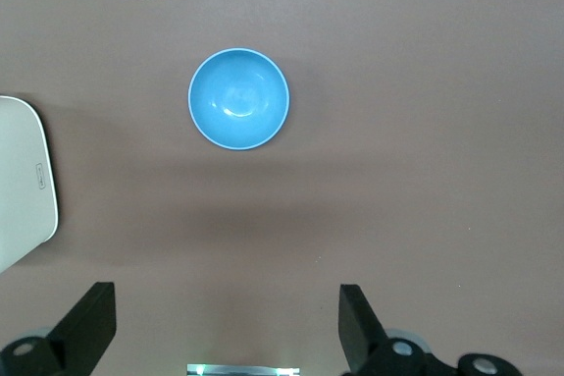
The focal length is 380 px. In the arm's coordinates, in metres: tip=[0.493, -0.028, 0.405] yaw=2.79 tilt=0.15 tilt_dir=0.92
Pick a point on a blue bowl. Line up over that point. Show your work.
Blue bowl: pixel (237, 89)
Spot straight below the gripper: (257, 129)
Error right in the image ~ -0.027 m
Error up in the image ~ 0.054 m
Image right, in the arm's axes = (cos(yaw), sin(yaw)) = (cos(2.79), sin(2.79)) = (-0.939, 0.344)
Image up, in the arm's axes = (-sin(yaw), cos(yaw)) = (-0.344, -0.939)
Move = error right * image right + error up * image up = -0.027 * (-0.939, 0.344) + 0.054 * (-0.344, -0.939) = (0.007, -0.060) m
New position = tip + move = (0.493, -0.028) + (0.007, -0.060) = (0.500, -0.088) m
Length of the move = sqrt(0.007**2 + (-0.060)**2) = 0.060 m
Already lined up (within 0.02 m)? 0.060 >= 0.02, so no
